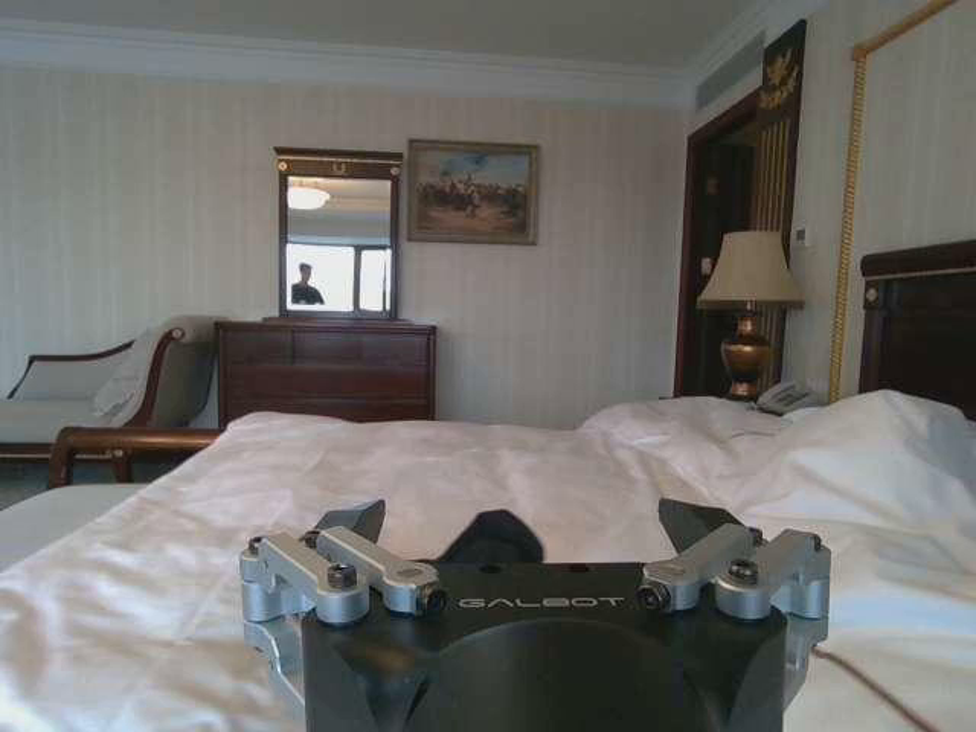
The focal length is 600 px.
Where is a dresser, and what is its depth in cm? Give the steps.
Position in the image: (351, 369)
Opposite edges: (218, 374), (433, 365)
Size in the image = sqrt((433 - 218)^2 + (374 - 365)^2) = 215 px
Real size: about 113.1 cm
Distance = focal length * real size / size in the image = 600 * 113.1 / 215 = 315.6 cm
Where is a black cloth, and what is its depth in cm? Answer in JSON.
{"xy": [302, 293], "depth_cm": 360.0}
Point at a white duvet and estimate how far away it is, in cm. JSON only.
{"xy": [119, 618], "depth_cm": 60.2}
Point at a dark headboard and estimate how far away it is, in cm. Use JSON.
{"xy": [920, 290], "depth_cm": 191.2}
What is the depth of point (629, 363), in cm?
389.5
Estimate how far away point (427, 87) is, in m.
3.600
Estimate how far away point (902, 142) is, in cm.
205.3
